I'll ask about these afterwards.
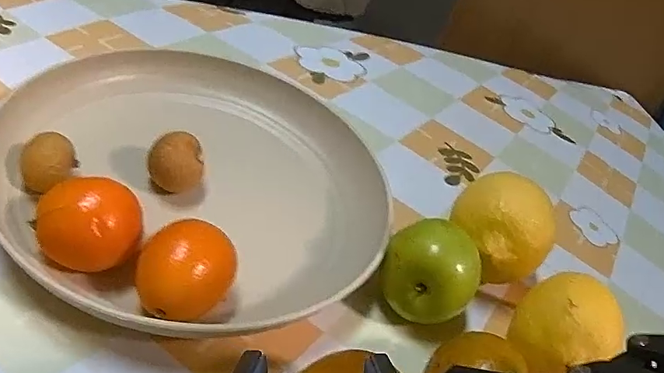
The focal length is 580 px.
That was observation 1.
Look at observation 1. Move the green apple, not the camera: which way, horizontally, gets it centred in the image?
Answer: Left.
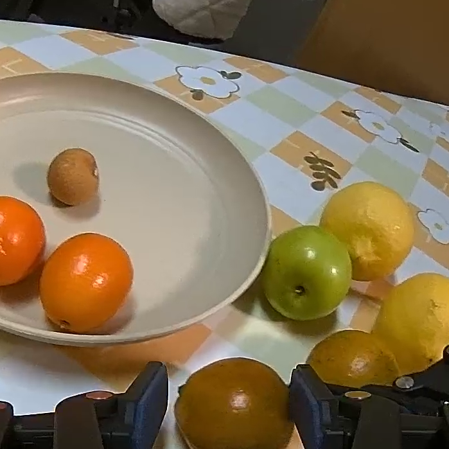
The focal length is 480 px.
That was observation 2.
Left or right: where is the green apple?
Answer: Right.
